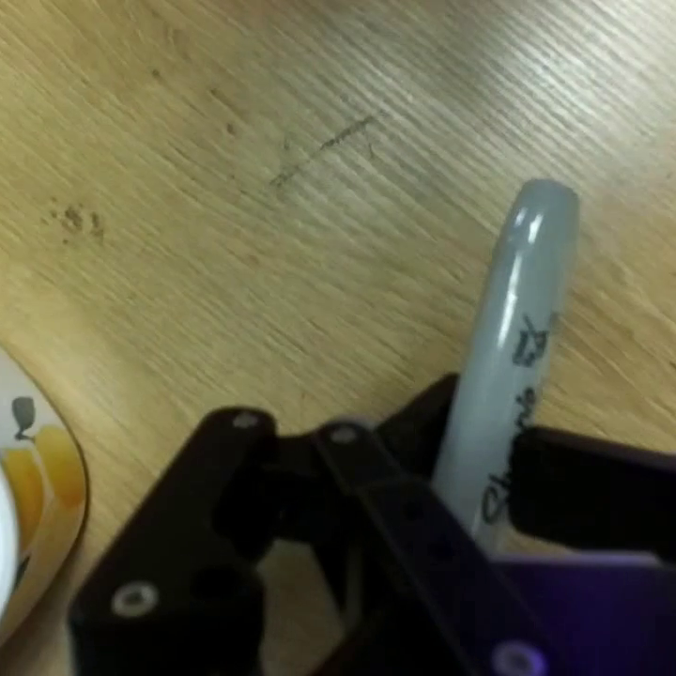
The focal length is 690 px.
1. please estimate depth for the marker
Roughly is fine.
The depth is 14 cm.
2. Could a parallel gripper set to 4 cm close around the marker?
yep
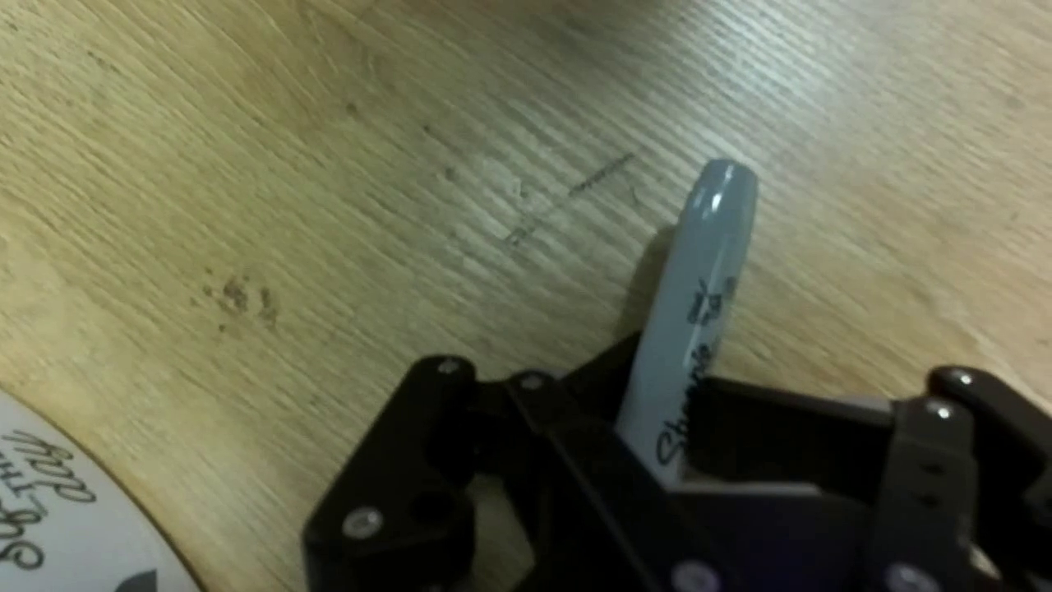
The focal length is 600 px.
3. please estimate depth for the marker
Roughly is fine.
The depth is 14 cm.
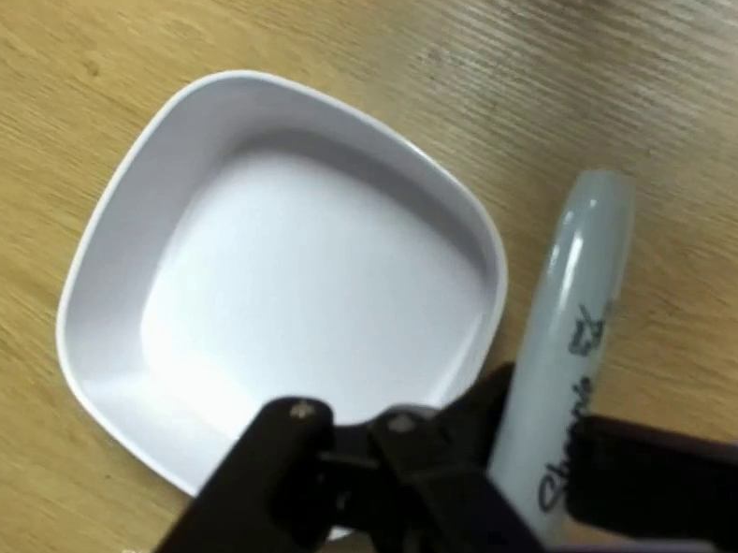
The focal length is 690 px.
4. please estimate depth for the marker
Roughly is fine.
The depth is 14 cm.
